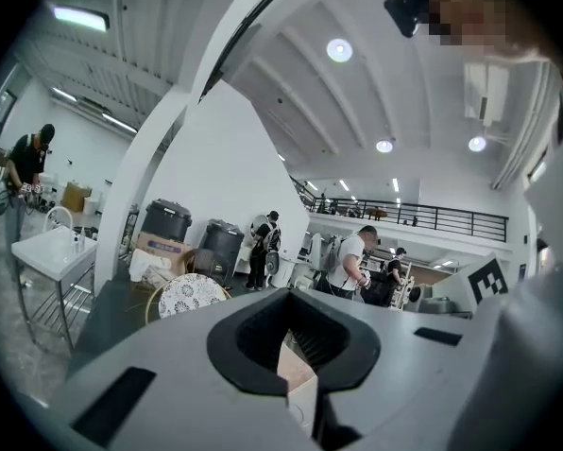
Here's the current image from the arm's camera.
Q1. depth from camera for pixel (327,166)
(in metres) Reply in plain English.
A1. Its depth is about 6.88 metres.

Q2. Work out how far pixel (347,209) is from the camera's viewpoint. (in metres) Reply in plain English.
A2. It's about 6.30 metres away.

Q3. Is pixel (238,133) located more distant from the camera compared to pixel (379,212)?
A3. no

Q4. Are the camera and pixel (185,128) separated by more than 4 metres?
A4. no

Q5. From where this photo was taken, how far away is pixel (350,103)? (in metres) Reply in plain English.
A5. It's about 3.82 metres away.

